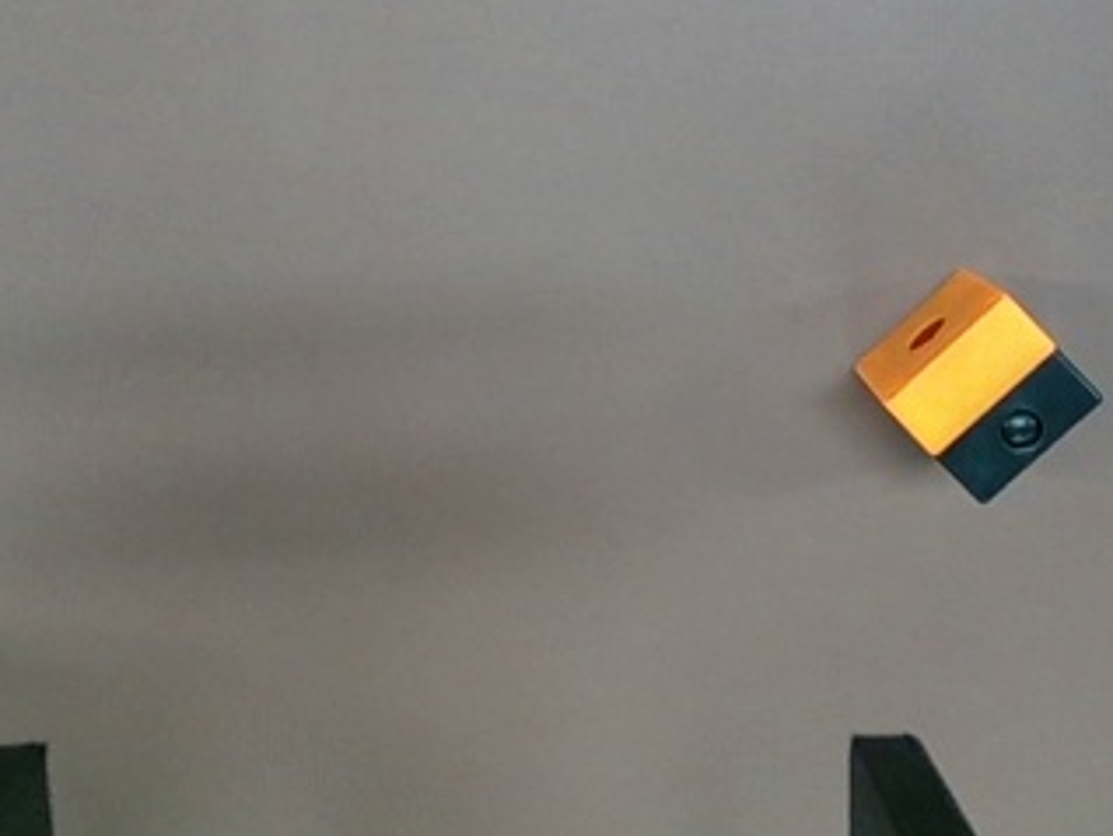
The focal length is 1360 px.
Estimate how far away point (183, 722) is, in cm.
70.4
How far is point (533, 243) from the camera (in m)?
0.66
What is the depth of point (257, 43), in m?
0.65
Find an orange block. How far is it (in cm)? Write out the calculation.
Pixel: (971, 344)
Edges: (894, 411), (1016, 301)
Apparent span = √((1016 - 894)² + (411 - 301)²) = 164 px
True span ≈ 7.0 cm
Depth = focal length · true span / apparent span = 1360 · 7.0 / 164 = 58.0 cm
